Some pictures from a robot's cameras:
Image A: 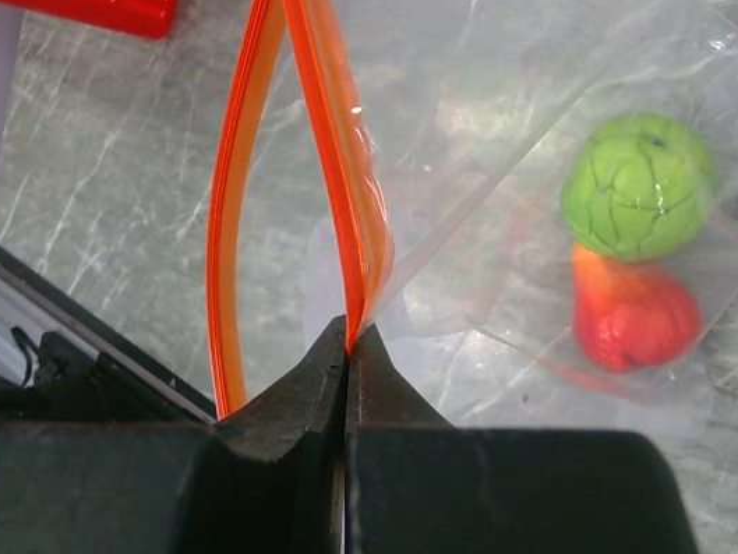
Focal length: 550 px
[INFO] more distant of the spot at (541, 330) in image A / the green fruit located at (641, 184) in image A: spot at (541, 330) in image A
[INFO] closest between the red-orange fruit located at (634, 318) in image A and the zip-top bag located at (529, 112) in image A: red-orange fruit
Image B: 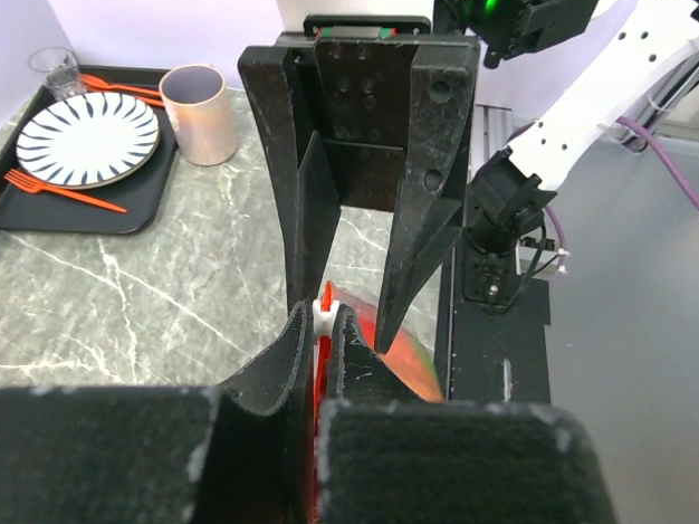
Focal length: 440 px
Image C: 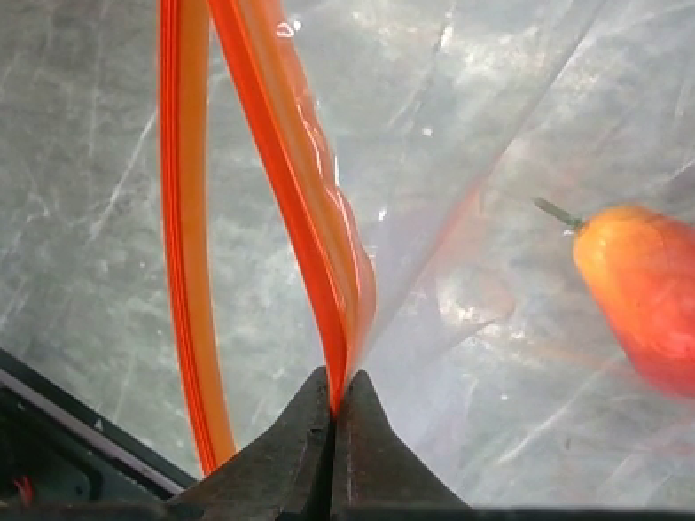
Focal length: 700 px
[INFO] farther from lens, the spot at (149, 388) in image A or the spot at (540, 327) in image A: spot at (149, 388) in image A
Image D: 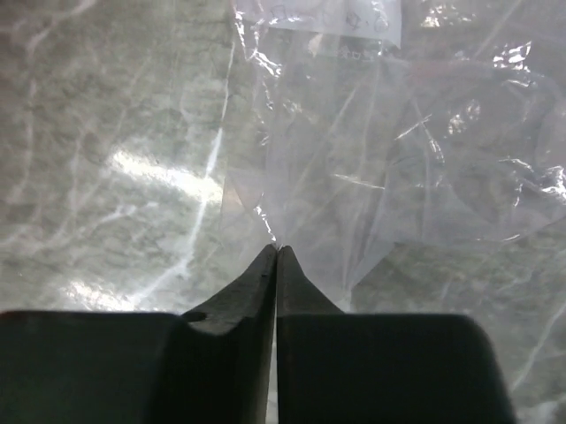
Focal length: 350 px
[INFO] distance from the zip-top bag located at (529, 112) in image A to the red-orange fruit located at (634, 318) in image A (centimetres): 14
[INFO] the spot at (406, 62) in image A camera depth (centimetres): 37
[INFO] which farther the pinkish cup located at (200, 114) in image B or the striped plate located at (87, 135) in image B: striped plate
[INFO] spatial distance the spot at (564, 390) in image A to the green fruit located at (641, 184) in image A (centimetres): 14
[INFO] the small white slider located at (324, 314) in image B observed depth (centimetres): 13
